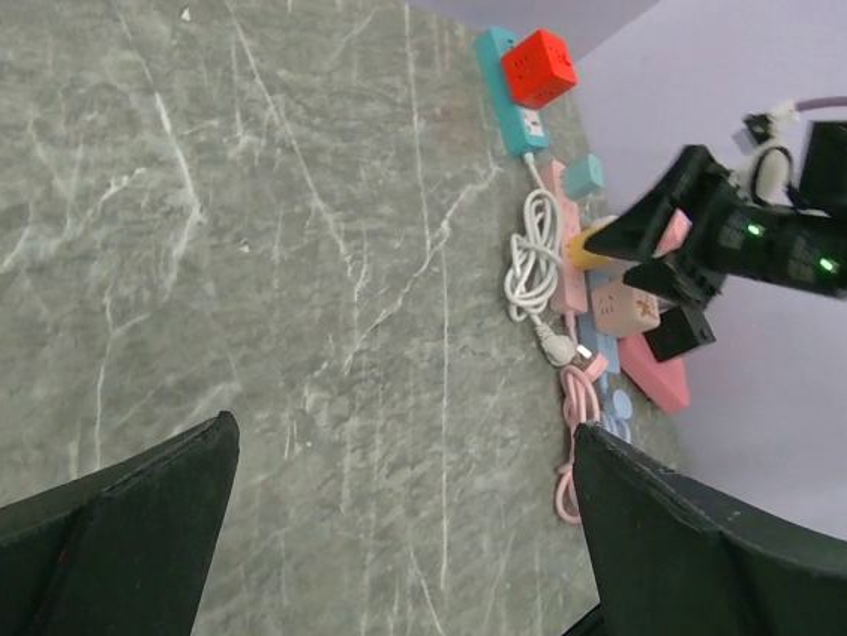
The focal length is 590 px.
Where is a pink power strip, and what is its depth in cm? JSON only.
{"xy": [570, 299], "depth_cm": 69.1}
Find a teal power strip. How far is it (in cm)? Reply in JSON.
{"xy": [523, 131], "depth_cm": 70.7}
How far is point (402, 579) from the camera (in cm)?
47.6
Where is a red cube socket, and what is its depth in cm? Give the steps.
Location: (540, 71)
Edge pixels: (509, 88), (567, 51)
Span in the image = √((567 - 509)² + (88 - 51)²) = 69 px
Real span ≈ 7.7 cm
Depth = focal length · real span / span in the image = 590 · 7.7 / 69 = 65.8 cm
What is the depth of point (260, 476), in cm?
41.7
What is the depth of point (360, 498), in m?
0.47
